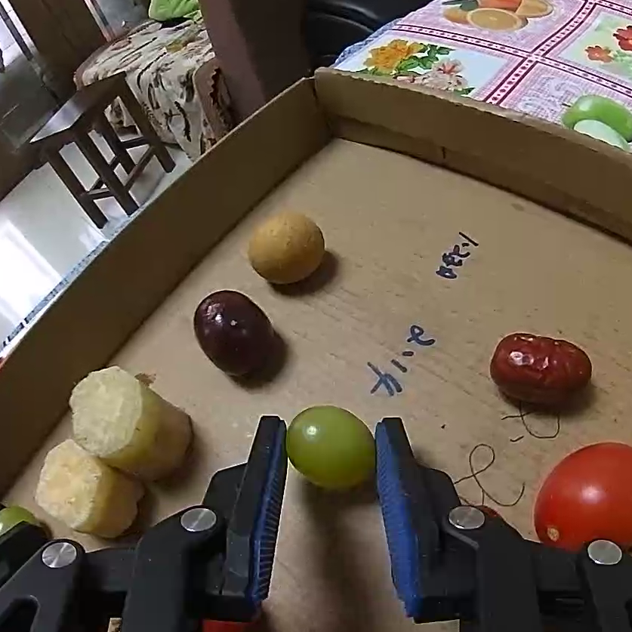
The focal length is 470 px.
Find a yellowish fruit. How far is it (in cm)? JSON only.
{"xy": [286, 246], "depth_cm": 16.4}
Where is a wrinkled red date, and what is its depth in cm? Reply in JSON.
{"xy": [534, 369], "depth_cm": 12.1}
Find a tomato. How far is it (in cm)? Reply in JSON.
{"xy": [601, 491], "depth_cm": 8.9}
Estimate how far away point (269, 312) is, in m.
0.17
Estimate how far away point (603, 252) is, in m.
0.15
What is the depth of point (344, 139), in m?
0.23
